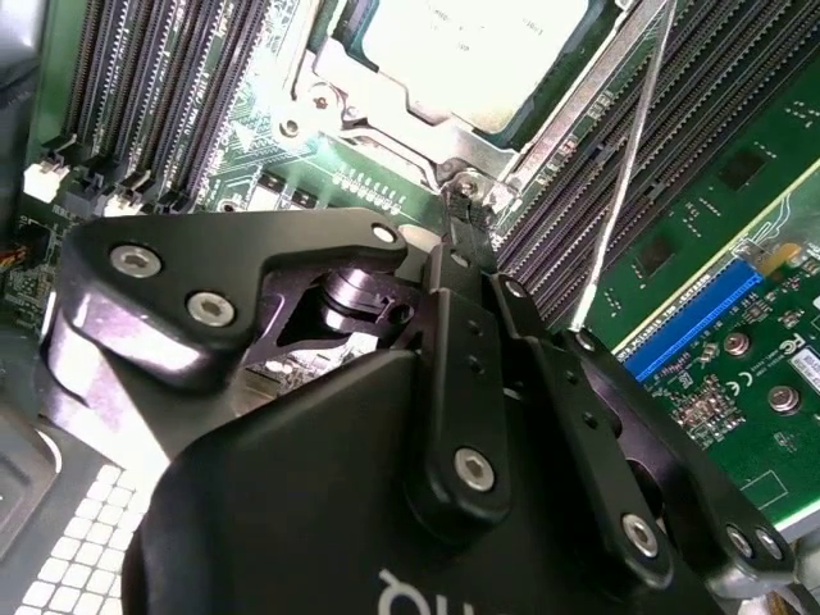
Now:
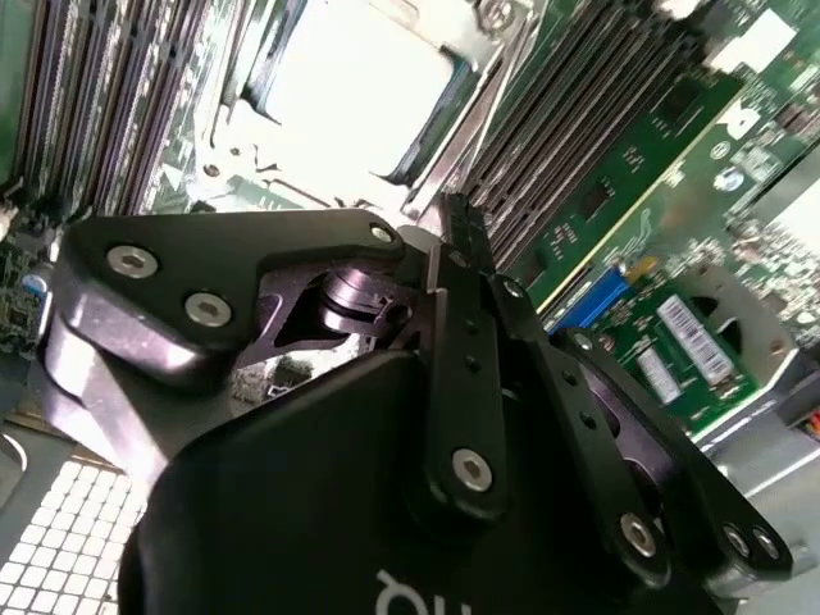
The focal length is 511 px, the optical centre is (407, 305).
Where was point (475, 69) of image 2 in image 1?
[617, 4]
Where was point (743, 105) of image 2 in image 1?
out of view
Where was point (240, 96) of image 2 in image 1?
[332, 35]
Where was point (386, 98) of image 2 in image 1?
[505, 37]
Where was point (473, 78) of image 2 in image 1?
[610, 17]
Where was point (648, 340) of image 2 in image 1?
[802, 338]
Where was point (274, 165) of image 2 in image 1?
[364, 121]
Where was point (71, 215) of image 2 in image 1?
[125, 179]
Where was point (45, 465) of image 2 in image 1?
[81, 468]
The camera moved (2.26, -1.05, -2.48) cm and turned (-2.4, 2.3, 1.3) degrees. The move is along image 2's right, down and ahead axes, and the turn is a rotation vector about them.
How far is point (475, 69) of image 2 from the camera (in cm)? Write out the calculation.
Match in image 1: (617, 4)
Lens distortion: small
Without the rotation = (617, 4) rotated by (2.4, -2.3, -1.3) degrees = (591, -25)
Disparity in x = 591 - 475 = 116 px
Pixels from centre = 591 - 407 = 184 px
Depth = (focal length × move right - pixels from centre × move ahead) / disparity = (511 × 2.26 - 184 × (-2.48)) / 116 = (1154.86 - (-456.32)) / 116 = 1611.18 / 116 = 13.9 cm
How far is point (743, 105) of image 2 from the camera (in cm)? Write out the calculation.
Match in image 1: out of view, so can't triangulate
Depth by eye ≈ 15.5 cm
